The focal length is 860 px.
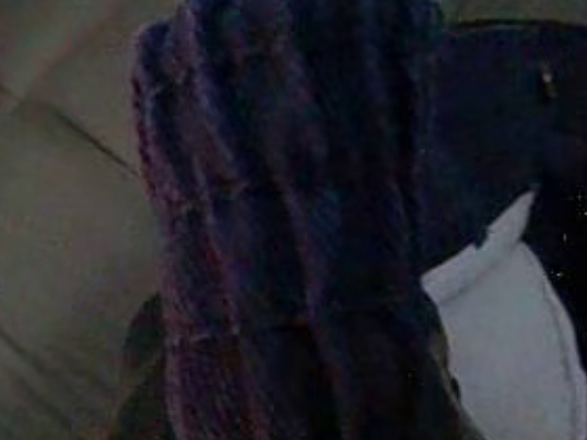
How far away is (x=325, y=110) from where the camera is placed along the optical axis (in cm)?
6.5

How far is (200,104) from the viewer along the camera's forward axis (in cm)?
6.6

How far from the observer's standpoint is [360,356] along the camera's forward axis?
6.2 cm

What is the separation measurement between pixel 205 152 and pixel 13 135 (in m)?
0.62

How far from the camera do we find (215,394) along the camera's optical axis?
6.2cm

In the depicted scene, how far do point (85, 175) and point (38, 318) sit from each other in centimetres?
10.5

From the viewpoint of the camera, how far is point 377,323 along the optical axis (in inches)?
2.45

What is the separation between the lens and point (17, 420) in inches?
22.14

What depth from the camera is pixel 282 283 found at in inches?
2.47

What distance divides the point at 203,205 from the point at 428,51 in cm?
2.2

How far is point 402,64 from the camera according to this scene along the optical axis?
68 millimetres

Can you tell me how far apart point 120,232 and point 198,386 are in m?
0.53

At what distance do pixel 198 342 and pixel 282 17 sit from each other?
1.00 inches

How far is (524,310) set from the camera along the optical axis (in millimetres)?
140

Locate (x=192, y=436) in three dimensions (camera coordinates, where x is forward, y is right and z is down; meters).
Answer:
(0.062, -0.007, 0.016)

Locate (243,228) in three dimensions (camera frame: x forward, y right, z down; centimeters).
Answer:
(6.4, -0.4, 0.1)

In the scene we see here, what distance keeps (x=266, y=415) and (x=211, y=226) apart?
0.01m

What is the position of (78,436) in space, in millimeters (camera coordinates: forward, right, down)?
(596, -155, 157)
